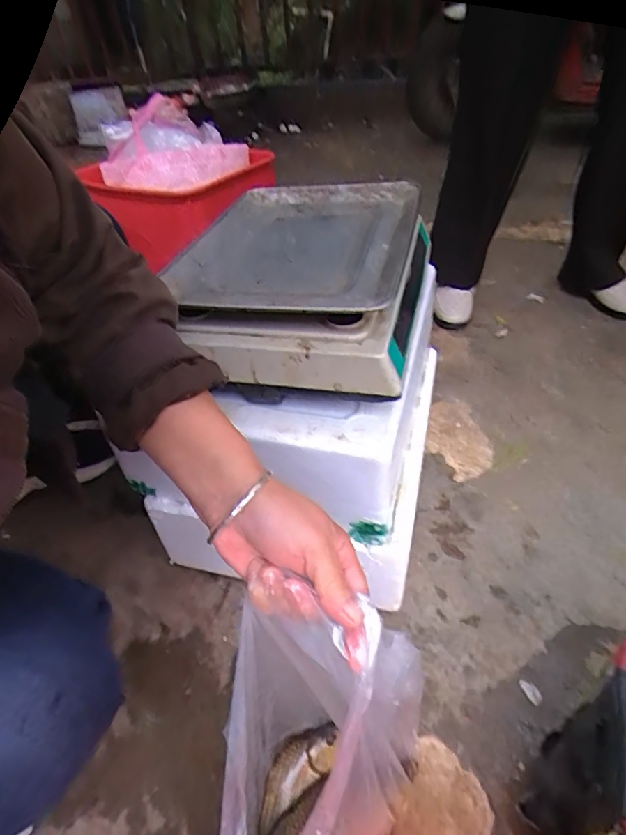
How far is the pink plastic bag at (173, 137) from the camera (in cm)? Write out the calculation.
Edge pixels: (100, 164), (249, 164)
True span ≈ 27.3 cm
Span in the image = 249 − 100 = 149 px
Focal length ≈ 480 px
Depth = focal length × true span ÷ span in the image = 480 × 27.3 ÷ 149 = 87.9 cm
